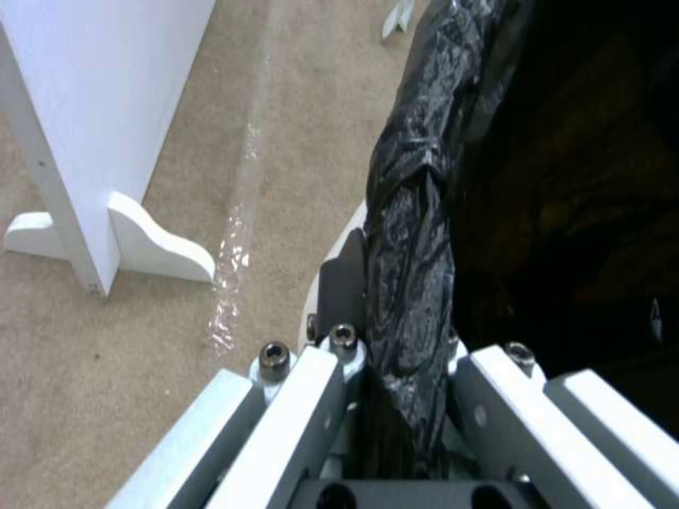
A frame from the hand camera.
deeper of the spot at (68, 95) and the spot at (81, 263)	spot at (81, 263)
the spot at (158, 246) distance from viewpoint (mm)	506
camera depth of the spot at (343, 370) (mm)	90
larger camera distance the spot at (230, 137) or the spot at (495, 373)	spot at (230, 137)
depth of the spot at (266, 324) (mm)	553
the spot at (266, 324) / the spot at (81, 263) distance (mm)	254
